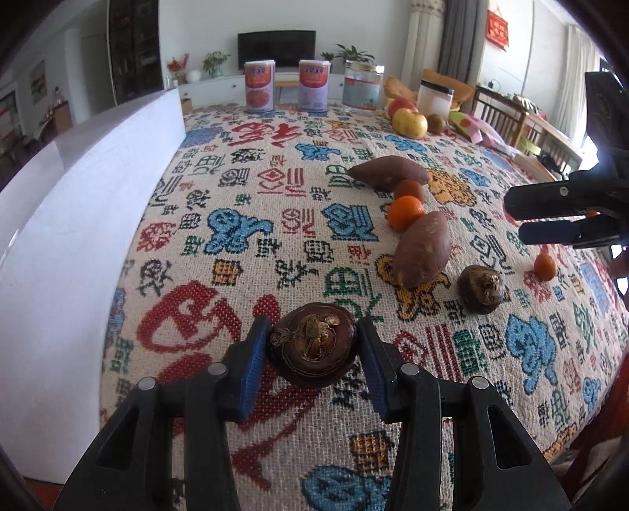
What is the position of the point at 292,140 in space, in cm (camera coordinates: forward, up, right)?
(33.4, 18.1, -2.9)

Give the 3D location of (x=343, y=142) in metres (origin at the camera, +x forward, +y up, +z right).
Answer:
(0.337, 0.179, 0.049)

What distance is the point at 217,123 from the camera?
15.86 inches

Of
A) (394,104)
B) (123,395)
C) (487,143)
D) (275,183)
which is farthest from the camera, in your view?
(487,143)

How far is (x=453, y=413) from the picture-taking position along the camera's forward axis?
61 mm

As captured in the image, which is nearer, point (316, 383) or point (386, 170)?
point (316, 383)

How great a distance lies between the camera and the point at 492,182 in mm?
312

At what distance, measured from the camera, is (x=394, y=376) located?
2.96 inches

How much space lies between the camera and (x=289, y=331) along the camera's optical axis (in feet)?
0.37

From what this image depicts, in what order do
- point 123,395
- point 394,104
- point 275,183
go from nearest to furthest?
point 123,395
point 275,183
point 394,104

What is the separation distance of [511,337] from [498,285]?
0.05m

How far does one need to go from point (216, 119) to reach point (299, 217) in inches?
15.21

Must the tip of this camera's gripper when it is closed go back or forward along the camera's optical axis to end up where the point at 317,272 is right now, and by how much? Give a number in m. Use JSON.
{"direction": "forward", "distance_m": 0.041}

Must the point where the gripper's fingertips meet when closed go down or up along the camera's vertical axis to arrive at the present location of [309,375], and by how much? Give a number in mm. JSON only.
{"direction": "down", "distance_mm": 18}

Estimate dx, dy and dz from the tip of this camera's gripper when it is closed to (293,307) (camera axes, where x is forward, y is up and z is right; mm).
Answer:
(22, 4, -11)

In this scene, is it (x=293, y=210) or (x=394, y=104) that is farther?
(x=394, y=104)

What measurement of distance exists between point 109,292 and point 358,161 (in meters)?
0.31

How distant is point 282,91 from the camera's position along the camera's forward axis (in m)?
2.17

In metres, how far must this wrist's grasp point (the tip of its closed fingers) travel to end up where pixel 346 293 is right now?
0.04

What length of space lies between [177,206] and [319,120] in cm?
32.5

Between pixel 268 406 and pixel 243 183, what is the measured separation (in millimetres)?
216

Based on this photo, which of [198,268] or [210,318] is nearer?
[210,318]

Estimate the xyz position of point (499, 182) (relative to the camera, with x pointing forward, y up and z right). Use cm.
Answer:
(31.7, 13.7, 33.1)

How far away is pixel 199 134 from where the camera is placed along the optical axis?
1.188ft

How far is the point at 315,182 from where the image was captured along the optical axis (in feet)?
0.83

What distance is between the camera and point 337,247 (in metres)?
0.19

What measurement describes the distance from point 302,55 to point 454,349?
9.901 feet
